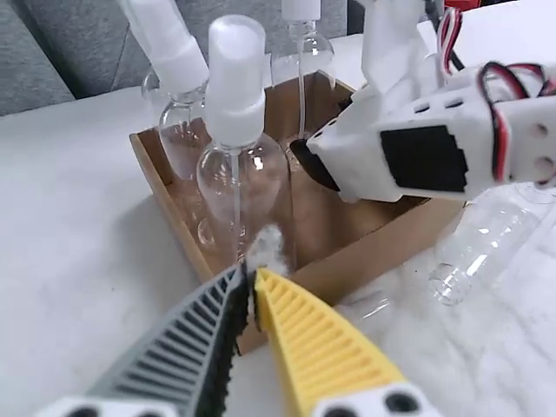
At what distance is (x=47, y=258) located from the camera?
320 millimetres

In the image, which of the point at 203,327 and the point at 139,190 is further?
the point at 139,190

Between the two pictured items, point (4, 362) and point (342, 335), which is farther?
point (4, 362)

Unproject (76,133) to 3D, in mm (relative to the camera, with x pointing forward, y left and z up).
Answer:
(448, 230, 88)

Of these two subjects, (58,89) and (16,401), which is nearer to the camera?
(16,401)

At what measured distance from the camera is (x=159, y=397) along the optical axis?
8.0 cm

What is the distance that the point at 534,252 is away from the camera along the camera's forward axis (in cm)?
24.8

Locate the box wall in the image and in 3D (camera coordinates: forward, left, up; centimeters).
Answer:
[365,261], at (23.6, -5.2, -3.1)

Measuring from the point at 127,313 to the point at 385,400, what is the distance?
0.760 feet

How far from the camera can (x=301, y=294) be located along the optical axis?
117mm

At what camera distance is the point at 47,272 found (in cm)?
30.9

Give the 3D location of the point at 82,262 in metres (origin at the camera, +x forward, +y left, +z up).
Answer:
(0.312, 0.156, -0.041)

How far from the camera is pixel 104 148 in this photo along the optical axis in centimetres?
42.1

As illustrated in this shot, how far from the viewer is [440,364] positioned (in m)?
0.215

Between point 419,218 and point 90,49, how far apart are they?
1.384ft

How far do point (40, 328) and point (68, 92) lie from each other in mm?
339

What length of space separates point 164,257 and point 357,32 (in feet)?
1.488

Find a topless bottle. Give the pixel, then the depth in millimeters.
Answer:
(478,248), 256 millimeters

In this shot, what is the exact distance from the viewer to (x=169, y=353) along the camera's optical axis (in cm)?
9.2
